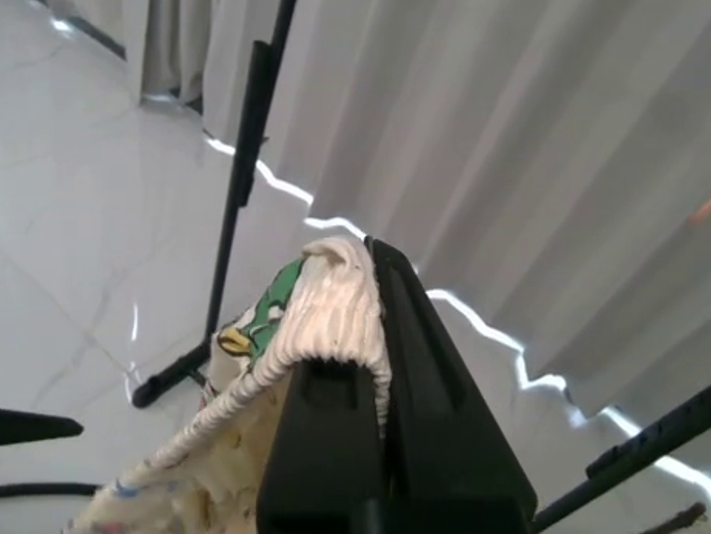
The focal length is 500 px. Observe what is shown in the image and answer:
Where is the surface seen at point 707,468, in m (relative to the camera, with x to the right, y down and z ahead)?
(0.908, 0.522, 1.340)

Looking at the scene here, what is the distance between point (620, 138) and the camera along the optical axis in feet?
3.654

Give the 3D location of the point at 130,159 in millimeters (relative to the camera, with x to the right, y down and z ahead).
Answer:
(-740, -352, 1579)

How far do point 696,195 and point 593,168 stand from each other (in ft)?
0.675

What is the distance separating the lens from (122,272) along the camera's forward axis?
1.252m

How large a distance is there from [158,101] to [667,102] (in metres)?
1.645

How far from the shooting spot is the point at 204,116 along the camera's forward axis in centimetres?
177.4

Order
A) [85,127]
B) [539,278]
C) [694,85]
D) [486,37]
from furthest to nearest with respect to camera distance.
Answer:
[85,127], [539,278], [486,37], [694,85]

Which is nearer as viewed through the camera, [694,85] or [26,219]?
[694,85]

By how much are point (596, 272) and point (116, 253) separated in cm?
123.4

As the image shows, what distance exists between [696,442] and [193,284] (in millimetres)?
1356

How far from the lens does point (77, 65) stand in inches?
73.47

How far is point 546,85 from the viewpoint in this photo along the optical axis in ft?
3.761

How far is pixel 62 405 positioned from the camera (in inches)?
37.86

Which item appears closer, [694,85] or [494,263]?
[694,85]

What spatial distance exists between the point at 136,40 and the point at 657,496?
211.8 cm

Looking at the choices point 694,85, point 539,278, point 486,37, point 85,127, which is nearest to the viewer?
point 694,85

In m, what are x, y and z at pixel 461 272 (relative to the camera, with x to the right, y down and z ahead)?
(0.313, 0.016, 1.514)

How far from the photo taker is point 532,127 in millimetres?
1202

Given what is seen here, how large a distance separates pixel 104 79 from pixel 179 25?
42.0cm

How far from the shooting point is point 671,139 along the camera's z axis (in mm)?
1066

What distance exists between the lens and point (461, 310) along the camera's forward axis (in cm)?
155.9
